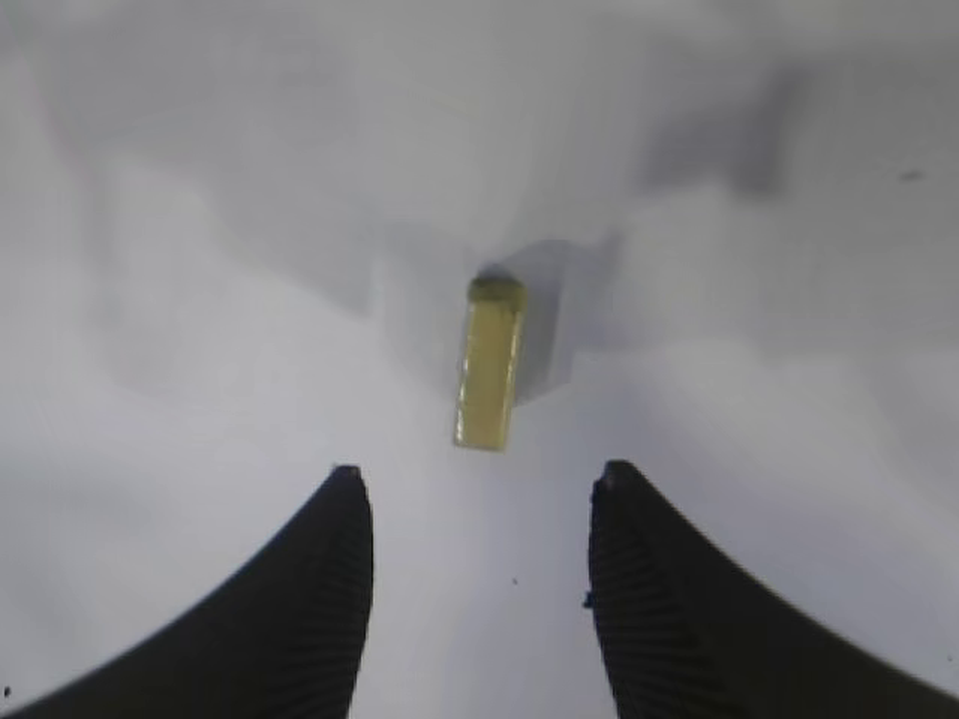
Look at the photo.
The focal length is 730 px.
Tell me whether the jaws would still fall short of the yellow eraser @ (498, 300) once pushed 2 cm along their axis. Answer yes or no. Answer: yes
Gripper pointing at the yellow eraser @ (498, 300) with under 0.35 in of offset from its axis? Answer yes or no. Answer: no
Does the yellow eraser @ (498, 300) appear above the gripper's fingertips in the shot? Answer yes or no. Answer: yes
